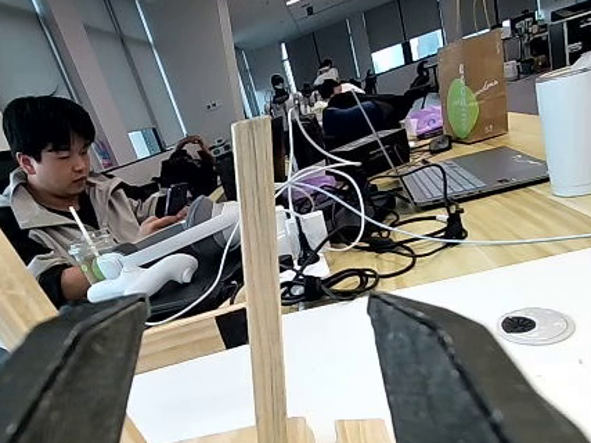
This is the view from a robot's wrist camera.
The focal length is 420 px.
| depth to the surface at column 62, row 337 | 7 cm |
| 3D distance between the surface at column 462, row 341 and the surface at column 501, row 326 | 37 cm |
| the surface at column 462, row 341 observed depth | 7 cm |
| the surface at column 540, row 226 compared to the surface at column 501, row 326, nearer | The surface at column 501, row 326 |
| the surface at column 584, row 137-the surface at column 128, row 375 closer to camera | The surface at column 128, row 375 |
